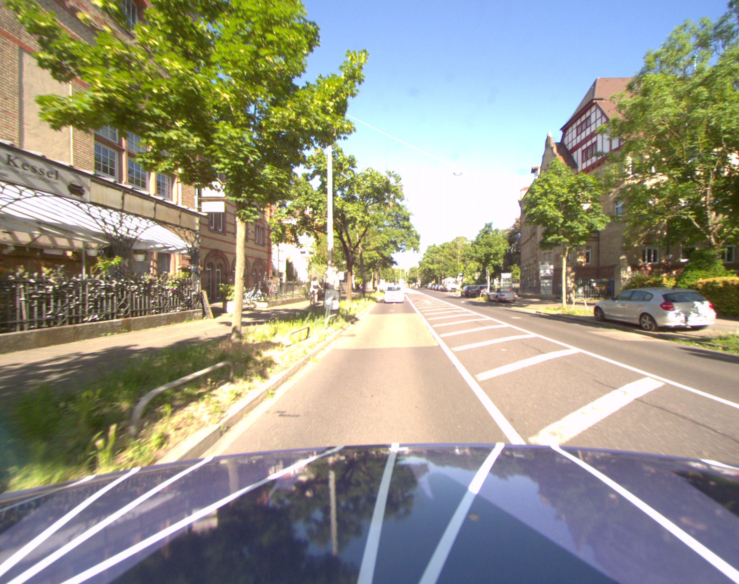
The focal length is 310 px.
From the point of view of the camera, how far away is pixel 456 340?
28.6 ft

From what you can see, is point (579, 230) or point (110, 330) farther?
point (579, 230)

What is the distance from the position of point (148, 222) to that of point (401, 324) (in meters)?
8.91

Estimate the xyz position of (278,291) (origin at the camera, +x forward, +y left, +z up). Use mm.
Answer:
(18412, 5089, 33)

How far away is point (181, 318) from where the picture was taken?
10.4 m

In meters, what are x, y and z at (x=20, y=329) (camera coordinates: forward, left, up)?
(6.38, 6.40, -0.69)

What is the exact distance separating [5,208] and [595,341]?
1373 cm

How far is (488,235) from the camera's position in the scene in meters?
29.0

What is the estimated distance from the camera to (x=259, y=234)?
2986cm

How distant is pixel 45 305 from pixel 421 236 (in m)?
37.0

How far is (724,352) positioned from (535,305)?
14.5 metres

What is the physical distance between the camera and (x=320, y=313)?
38.9 feet

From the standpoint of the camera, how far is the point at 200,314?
11.4m

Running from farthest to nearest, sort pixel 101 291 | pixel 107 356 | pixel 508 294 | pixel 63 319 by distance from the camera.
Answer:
pixel 508 294 > pixel 101 291 > pixel 63 319 > pixel 107 356

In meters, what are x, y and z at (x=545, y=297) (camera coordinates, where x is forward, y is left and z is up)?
(26.37, -15.85, -0.48)

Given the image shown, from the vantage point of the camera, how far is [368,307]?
20.3 m

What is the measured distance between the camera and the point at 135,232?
1008cm

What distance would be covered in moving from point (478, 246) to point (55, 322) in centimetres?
2830

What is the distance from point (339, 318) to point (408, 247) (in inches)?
1108

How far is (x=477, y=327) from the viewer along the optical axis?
11028 millimetres

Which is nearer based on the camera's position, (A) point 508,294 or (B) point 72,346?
(B) point 72,346

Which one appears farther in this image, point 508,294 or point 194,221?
point 508,294

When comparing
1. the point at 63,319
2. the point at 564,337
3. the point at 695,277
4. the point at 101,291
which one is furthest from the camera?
the point at 695,277
